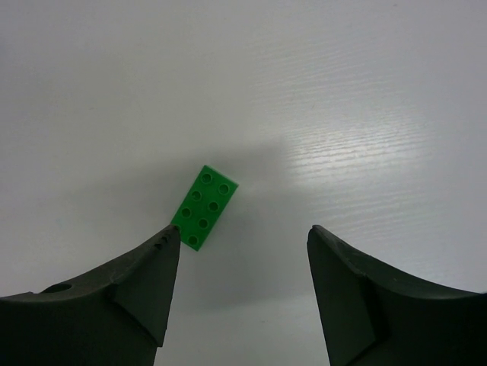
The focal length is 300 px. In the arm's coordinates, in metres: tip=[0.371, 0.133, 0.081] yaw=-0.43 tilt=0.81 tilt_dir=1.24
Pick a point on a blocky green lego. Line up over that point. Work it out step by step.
Blocky green lego: at (211, 191)
Going straight down, the gripper lands at: (256, 210)
Offset right in the picture ≈ -0.035 m
Offset up in the picture ≈ 0.016 m
Picture right, in the arm's axes = (cos(yaw), sin(yaw)) = (cos(-0.43), sin(-0.43)) = (0.909, -0.417)
Picture up, in the arm's axes = (-sin(yaw), cos(yaw)) = (0.417, 0.909)
Move = offset right × picture right + offset up × picture up = -0.035 × (0.909, -0.417) + 0.016 × (0.417, 0.909) = (-0.025, 0.029) m
Goal = tip + move = (0.371, 0.133) + (-0.025, 0.029) = (0.346, 0.162) m
Length of the move = √((-0.025)² + 0.029²) = 0.038 m
Lined up already (within 0.02 m)? 0.038 ≥ 0.02, so no
